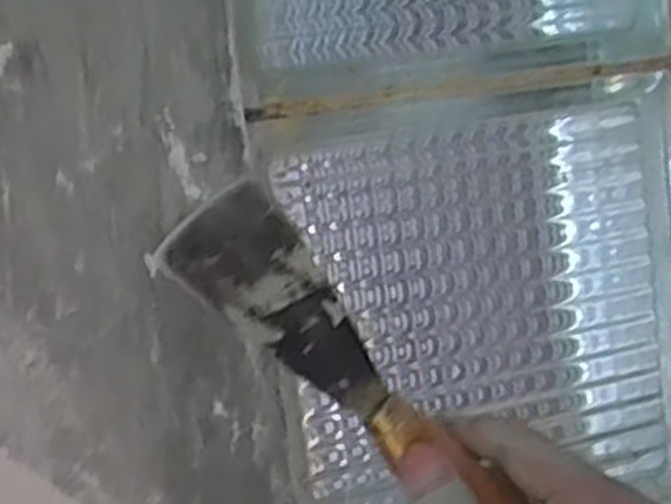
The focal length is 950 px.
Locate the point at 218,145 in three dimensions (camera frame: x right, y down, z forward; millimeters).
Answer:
(-39, -35, 317)

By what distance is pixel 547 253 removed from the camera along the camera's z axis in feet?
1.547

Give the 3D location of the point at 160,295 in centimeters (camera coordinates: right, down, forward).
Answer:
(-5.8, 1.4, 31.6)

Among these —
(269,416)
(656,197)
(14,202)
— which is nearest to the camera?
(14,202)

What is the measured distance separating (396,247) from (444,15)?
0.113 meters

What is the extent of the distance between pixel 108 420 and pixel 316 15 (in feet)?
0.718

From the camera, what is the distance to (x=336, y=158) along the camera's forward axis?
45.0 centimetres

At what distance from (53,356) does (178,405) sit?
0.146 ft

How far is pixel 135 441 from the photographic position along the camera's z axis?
31.8 centimetres

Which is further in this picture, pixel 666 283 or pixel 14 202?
pixel 666 283

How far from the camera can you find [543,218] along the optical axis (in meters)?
0.472

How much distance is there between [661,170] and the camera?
40.6 centimetres

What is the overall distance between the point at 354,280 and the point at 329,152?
61 millimetres

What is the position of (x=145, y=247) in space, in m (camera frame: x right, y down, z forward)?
(-0.063, -0.002, 0.313)

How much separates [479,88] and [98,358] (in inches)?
9.42

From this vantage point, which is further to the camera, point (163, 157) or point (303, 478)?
point (303, 478)

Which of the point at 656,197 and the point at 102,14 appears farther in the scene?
the point at 656,197

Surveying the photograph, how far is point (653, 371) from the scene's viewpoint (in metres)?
0.419

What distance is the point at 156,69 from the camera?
1.010ft

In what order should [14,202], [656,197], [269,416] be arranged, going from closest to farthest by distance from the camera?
[14,202]
[269,416]
[656,197]

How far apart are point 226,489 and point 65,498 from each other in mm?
54

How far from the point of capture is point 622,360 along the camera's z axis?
1.396 feet

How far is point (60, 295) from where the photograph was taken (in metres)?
0.306
